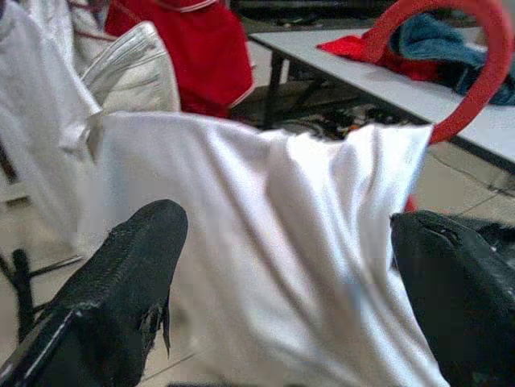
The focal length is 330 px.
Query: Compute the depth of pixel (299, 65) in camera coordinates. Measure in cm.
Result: 71.9 cm
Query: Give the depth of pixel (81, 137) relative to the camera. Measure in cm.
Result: 63.1 cm
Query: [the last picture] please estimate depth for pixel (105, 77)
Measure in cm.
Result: 63.7 cm
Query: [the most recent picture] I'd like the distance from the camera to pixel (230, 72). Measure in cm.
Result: 74.5 cm
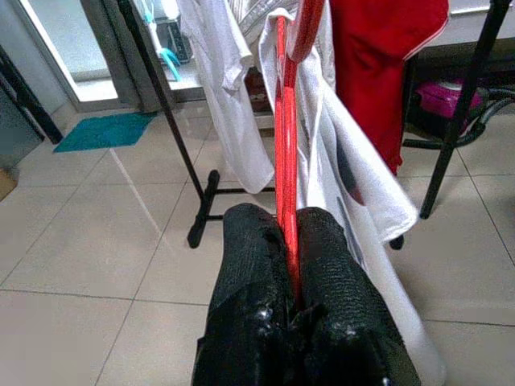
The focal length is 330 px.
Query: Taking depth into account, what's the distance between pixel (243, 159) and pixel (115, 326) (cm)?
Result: 60.3 cm
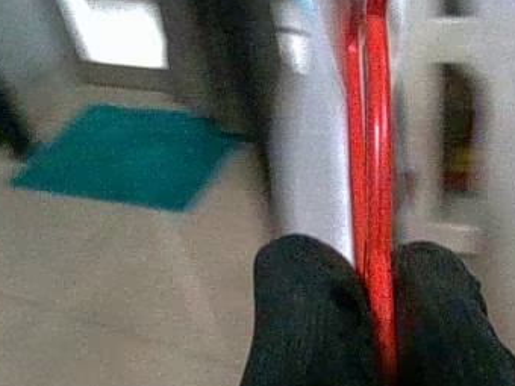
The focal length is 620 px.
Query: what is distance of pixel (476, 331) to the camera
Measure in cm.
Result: 6.9 cm
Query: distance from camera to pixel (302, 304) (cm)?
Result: 7.5 cm
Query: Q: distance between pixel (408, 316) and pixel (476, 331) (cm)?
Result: 0.9 cm
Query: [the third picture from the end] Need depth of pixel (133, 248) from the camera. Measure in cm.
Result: 6.8 cm
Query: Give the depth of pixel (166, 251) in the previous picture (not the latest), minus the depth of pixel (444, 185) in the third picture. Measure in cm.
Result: 17.8 cm
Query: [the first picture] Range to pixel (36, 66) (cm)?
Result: 57.4 cm
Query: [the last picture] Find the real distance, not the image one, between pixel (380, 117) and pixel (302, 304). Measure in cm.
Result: 3.3 cm
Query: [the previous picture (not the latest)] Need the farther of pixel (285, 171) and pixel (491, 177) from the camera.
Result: pixel (491, 177)
